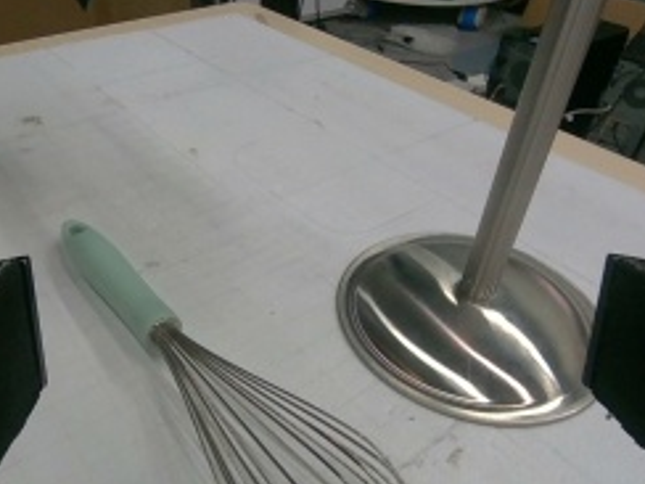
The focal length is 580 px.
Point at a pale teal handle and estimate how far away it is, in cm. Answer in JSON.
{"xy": [101, 263], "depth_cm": 32.1}
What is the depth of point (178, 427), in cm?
26.2
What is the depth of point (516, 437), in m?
0.26
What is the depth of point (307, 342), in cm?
30.4
